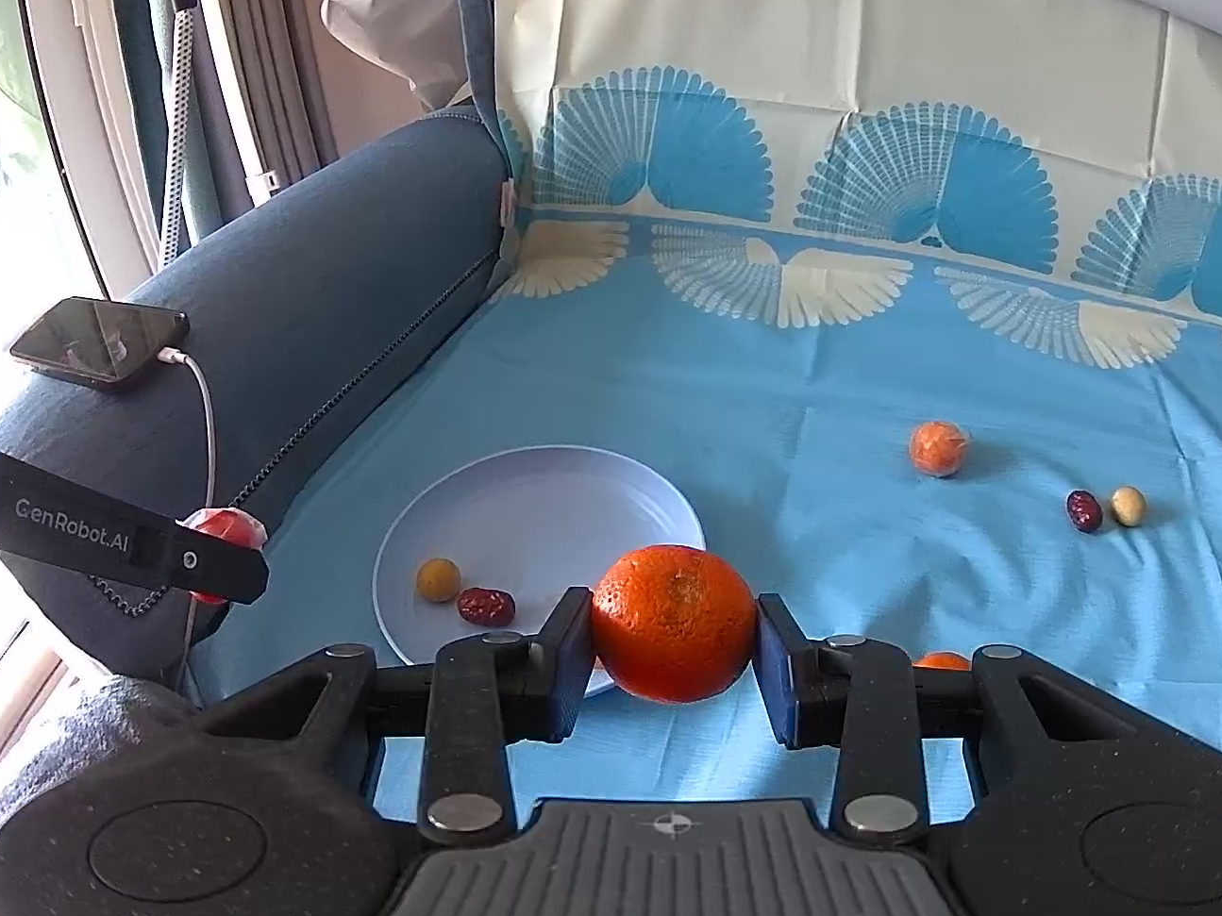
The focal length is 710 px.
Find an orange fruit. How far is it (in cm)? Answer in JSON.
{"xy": [673, 617], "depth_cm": 11.9}
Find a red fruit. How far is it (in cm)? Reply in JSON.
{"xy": [490, 608], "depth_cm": 37.1}
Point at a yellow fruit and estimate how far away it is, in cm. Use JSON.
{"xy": [437, 578], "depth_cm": 38.4}
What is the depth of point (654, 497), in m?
0.44
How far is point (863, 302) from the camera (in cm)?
62.1
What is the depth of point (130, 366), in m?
0.33
